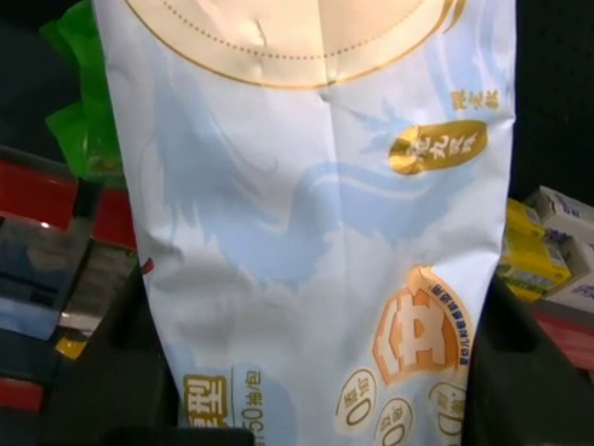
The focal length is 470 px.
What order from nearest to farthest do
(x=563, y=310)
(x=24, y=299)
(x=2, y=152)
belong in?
(x=2, y=152), (x=563, y=310), (x=24, y=299)

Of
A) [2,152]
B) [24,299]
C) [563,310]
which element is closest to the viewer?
[2,152]

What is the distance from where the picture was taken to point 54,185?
310 mm

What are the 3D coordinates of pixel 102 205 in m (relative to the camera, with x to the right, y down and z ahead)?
(-0.136, -0.012, 0.318)

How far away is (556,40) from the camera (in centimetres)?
56.8

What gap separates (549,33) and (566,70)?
61 mm

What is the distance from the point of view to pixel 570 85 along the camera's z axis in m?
0.612

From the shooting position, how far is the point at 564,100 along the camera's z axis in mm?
629

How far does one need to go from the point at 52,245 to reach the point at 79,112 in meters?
0.422

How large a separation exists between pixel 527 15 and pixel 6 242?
2.352ft

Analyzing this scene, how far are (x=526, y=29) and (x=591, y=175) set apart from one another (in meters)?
0.287

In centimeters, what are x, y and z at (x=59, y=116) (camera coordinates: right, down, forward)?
(-16.0, -7.1, 30.4)

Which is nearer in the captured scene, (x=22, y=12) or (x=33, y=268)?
(x=22, y=12)

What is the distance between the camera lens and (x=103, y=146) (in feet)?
0.912

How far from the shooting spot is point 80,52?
23.9cm

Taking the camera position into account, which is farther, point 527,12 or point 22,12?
point 527,12

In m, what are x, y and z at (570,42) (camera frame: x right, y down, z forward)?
(0.314, -0.209, 0.570)

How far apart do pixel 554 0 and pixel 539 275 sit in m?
0.316

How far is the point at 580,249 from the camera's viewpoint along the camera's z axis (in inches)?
17.51

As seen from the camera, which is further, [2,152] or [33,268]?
[33,268]

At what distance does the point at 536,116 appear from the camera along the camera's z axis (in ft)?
2.113

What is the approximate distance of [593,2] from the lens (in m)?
0.537

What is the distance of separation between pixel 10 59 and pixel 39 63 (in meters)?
0.020
